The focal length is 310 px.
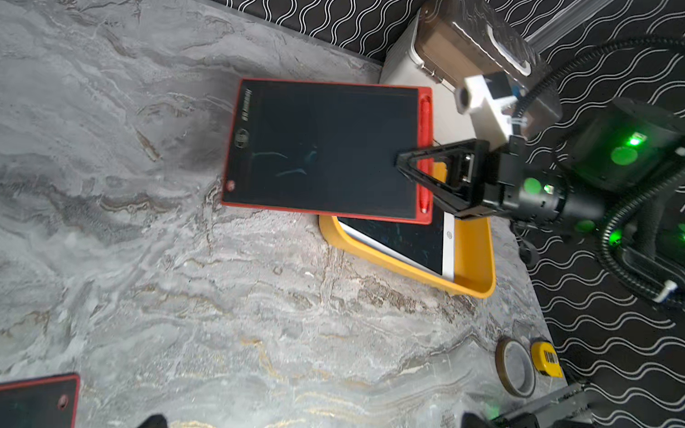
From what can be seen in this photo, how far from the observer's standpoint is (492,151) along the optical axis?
1.028 ft

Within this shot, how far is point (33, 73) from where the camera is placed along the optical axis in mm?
315

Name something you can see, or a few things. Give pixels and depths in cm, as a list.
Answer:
- tape roll (514, 366): 65.3 cm
- red-framed writing tablet (321, 148): 33.0 cm
- yellow storage box (472, 261): 62.7 cm

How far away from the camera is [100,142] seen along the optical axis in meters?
0.339

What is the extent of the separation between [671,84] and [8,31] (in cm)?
107.9

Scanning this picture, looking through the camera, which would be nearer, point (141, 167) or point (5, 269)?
point (5, 269)

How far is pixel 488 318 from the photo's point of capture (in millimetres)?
656

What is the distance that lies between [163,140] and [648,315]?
89.8 centimetres

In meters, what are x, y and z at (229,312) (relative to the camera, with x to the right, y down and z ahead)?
(-0.144, 0.115, 0.384)

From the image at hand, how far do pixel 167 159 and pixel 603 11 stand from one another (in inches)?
37.54

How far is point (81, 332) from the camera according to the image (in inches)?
12.01

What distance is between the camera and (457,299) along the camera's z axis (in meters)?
0.613

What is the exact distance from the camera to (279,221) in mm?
441

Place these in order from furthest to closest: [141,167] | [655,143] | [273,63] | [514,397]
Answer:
[514,397]
[273,63]
[141,167]
[655,143]

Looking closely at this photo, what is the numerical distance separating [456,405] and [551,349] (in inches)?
11.55

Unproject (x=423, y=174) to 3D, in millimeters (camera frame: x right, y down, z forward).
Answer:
(82, -39, 318)

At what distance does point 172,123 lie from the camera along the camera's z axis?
1.272 ft

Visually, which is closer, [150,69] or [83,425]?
[83,425]
